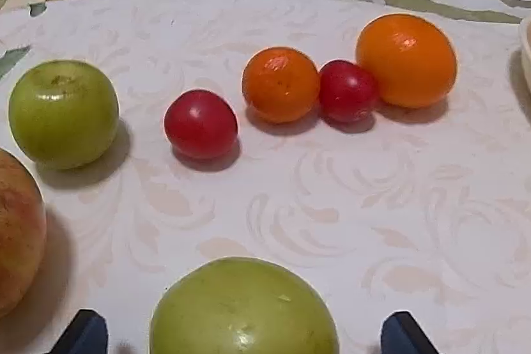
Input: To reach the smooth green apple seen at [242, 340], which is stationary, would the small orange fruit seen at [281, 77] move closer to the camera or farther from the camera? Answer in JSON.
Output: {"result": "closer"}
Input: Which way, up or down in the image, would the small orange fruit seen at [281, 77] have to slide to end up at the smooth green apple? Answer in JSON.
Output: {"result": "down"}
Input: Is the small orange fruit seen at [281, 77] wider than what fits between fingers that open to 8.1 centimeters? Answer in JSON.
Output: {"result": false}
